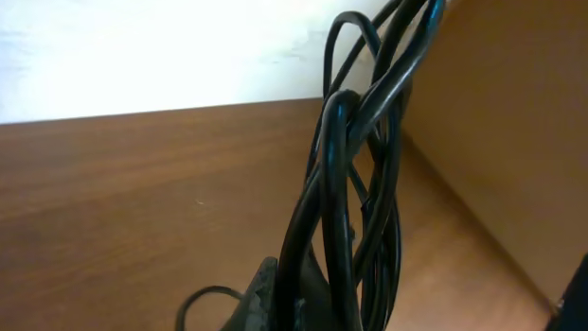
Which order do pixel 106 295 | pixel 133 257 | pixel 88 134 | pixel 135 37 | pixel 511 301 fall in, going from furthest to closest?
pixel 511 301
pixel 88 134
pixel 135 37
pixel 133 257
pixel 106 295

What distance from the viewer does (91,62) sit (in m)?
0.417

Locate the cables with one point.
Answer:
[398,65]

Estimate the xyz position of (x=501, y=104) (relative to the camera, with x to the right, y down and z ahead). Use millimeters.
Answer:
(520, -153, 768)

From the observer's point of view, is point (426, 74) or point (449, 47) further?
point (426, 74)

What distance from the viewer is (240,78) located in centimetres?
61.0

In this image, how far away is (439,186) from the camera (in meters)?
0.852

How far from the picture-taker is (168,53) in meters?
0.472

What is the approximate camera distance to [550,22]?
2.208ft

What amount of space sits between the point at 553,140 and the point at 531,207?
17.2 cm

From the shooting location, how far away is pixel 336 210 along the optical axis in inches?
2.95

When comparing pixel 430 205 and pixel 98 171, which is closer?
pixel 98 171

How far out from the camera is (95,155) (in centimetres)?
45.1

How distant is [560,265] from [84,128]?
1.048 m

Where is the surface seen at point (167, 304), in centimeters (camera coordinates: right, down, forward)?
(-15.8, 17.3, 37.9)

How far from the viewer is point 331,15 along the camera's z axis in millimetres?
607

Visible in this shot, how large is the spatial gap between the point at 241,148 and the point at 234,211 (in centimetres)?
14.1

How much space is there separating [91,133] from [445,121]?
2.787 feet
